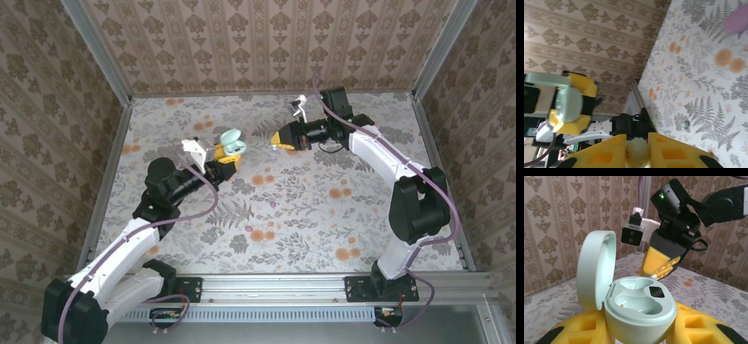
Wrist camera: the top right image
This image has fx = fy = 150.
Please report the distance between the lens and pixel column 640, row 130. Report lengths in metres. Round it. Answer in JSON.
=> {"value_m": 0.53}
When you look at this photo, can you tell me which of the two, pixel column 565, row 39 or the pale earbud seen at column 636, row 155, is positioned farther away from the camera that took it? Answer in JSON.
=> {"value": "pixel column 565, row 39"}
What's the depth of pixel column 553, row 105 in this frame in metres? Round it. Answer in JSON.
=> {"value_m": 0.23}
